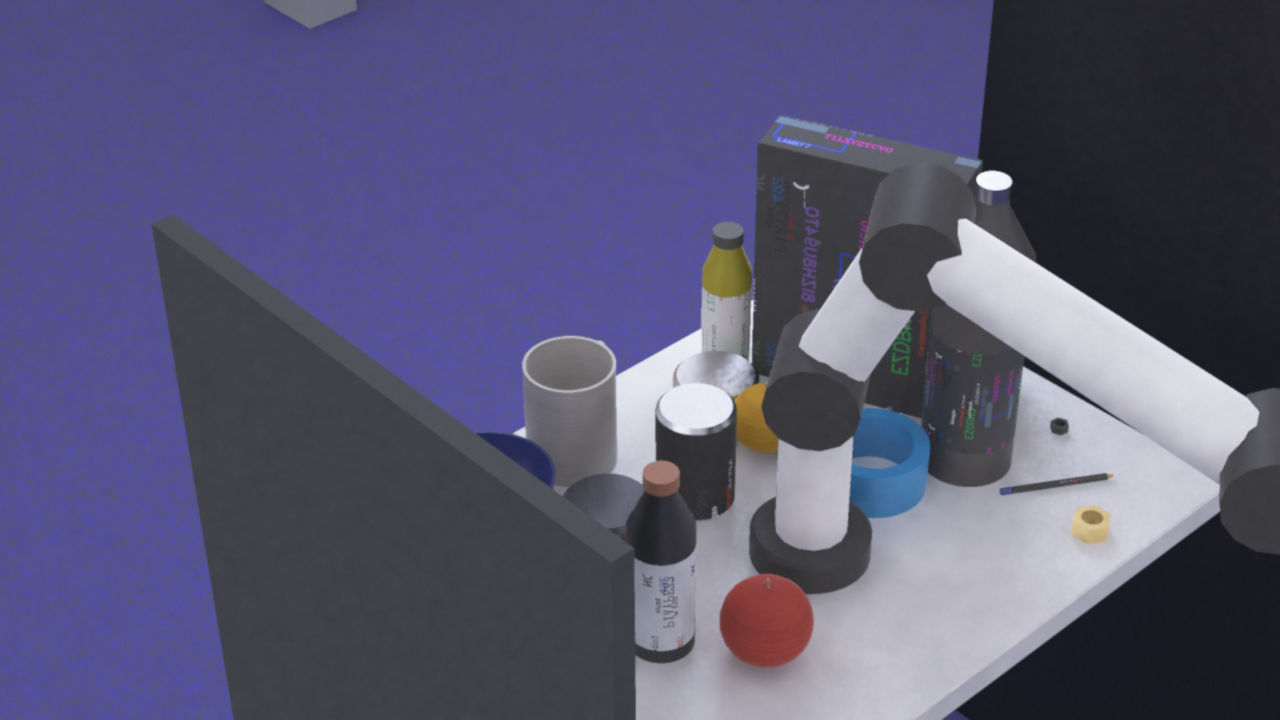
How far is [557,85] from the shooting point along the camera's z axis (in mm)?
4360

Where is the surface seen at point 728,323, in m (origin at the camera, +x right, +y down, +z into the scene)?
(0.087, -0.036, 2.179)

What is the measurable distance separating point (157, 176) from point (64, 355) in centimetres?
55.9

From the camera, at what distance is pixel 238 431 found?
5.817 feet

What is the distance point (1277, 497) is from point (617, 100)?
9.338 ft

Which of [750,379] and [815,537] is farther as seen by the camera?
[750,379]

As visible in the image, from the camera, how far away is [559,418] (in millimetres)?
2027

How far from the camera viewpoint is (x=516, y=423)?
3.501 m

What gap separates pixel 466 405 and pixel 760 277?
1.460 m

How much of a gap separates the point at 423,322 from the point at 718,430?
1808mm

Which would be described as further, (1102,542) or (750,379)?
(750,379)

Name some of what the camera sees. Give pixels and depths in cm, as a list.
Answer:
- nut (1091, 524): 202.8 cm
- bottle (727, 293): 215.7 cm

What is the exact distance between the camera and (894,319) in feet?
5.873

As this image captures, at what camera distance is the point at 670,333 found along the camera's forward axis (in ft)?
12.114

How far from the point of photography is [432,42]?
14.776 ft

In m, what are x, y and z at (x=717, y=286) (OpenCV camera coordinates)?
(0.076, -0.072, 2.155)

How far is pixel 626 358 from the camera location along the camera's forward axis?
363.7cm

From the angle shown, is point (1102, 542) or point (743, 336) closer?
point (1102, 542)
